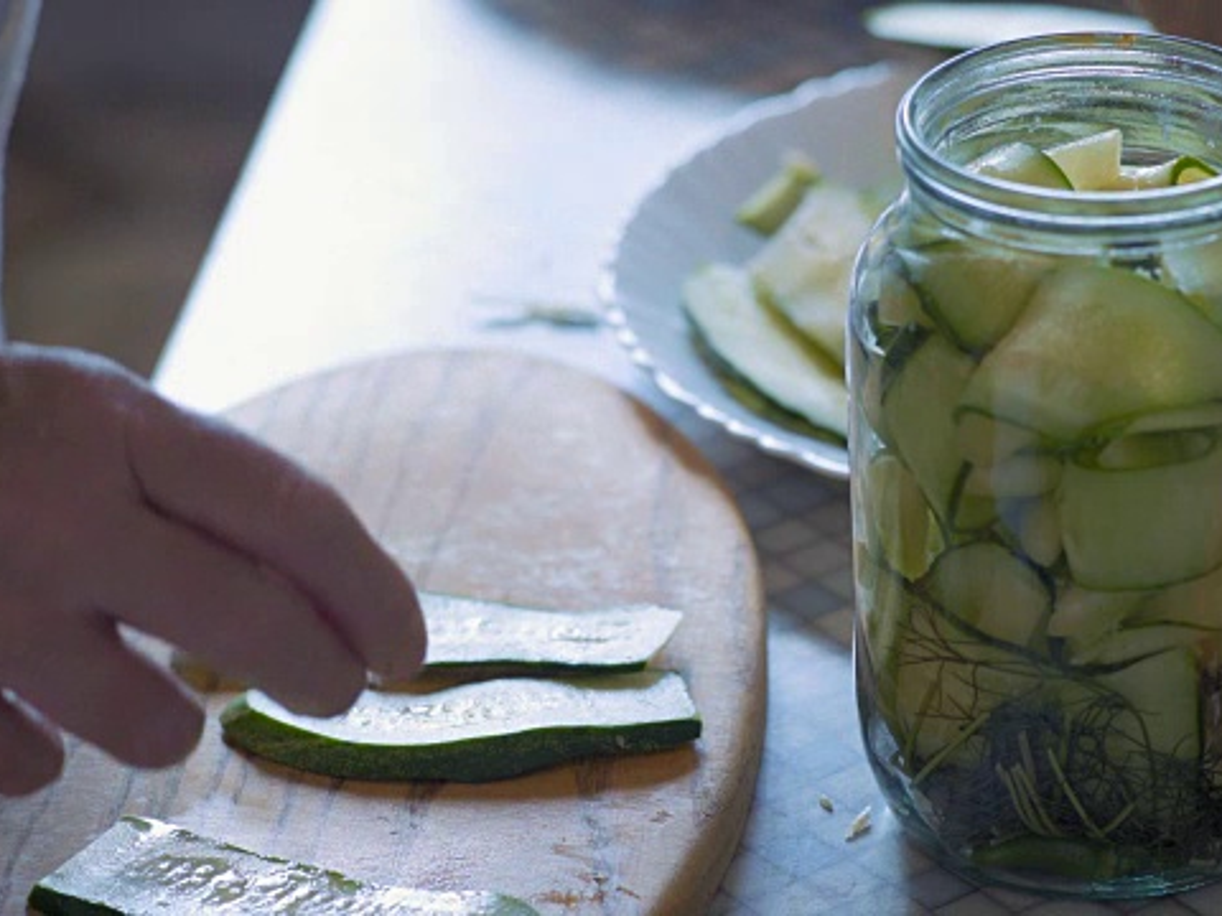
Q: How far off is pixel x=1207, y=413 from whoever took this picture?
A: It's about 667 mm away.
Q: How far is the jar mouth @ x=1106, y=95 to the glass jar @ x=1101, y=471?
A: Just about 109 mm.
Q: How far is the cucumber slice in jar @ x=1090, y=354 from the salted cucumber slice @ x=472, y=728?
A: About 195 mm, straight-line.
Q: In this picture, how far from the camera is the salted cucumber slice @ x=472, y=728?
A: 778 mm or so.
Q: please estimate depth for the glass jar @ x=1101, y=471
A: I'd say 669 mm.
